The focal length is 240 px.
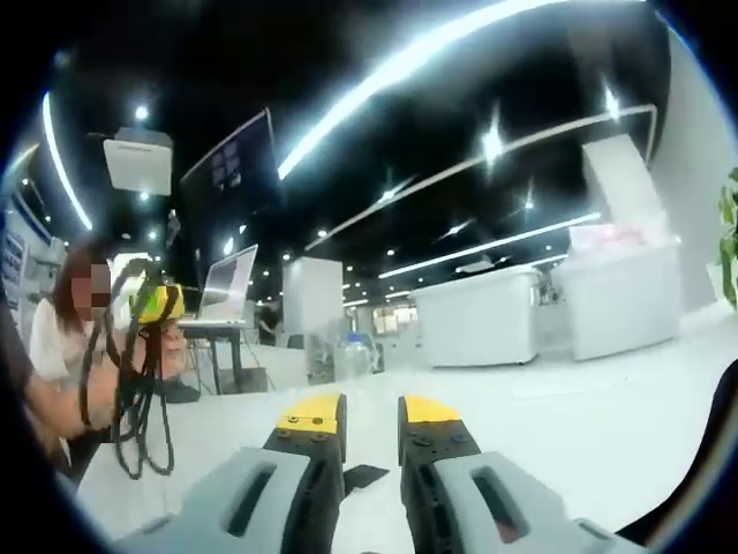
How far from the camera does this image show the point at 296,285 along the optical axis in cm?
473.4

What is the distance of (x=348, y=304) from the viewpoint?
16.849 ft

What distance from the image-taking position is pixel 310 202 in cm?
364.2

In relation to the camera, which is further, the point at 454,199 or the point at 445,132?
the point at 454,199

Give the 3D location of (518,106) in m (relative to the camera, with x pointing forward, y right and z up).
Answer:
(1.823, 1.488, 1.835)

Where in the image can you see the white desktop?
(599, 392)

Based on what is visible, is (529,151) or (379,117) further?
(529,151)

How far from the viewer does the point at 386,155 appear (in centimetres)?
279.3

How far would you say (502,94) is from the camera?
172.9 centimetres

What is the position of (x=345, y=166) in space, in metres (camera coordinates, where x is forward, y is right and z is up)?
(2.966, -0.450, 1.461)

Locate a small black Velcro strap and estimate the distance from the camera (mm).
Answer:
(364, 474), 180 mm

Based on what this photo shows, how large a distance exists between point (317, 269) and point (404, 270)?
1854mm

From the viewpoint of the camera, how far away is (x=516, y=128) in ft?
6.979

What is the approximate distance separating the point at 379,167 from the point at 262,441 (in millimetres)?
3244

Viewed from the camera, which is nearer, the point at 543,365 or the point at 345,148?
the point at 543,365

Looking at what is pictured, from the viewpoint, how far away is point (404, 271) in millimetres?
5373

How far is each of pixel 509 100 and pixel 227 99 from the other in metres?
2.856

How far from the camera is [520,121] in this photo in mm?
2013

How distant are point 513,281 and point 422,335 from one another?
362 millimetres
